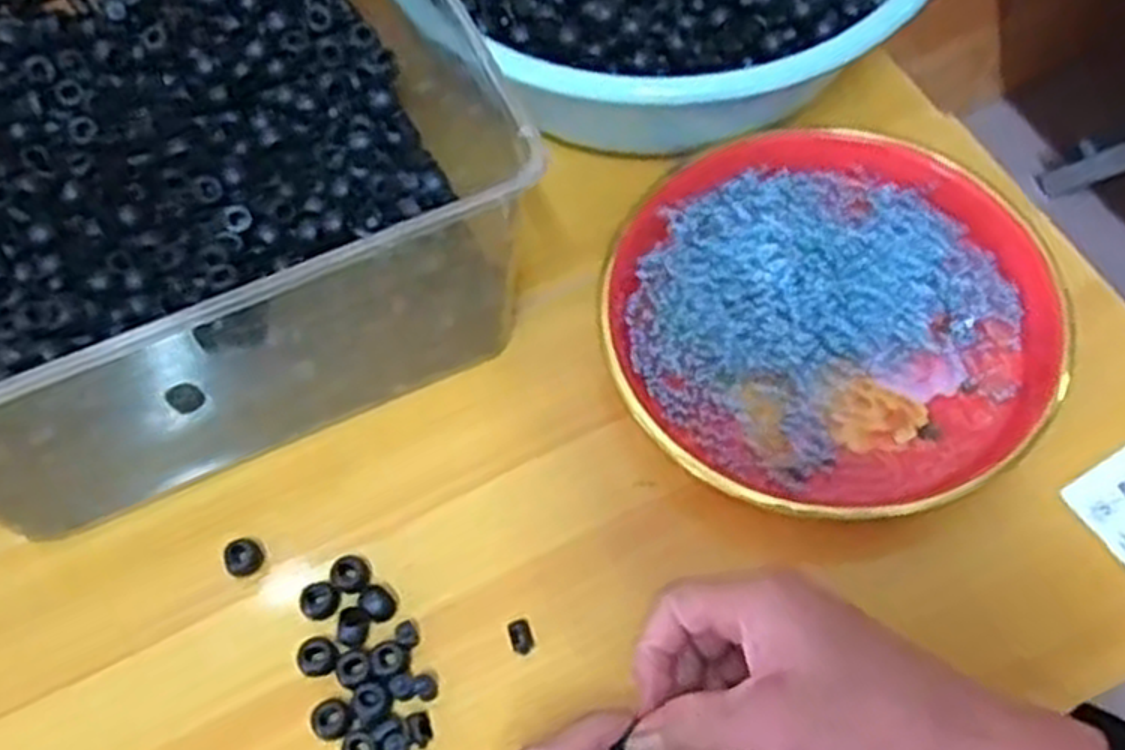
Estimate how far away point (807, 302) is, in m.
0.54
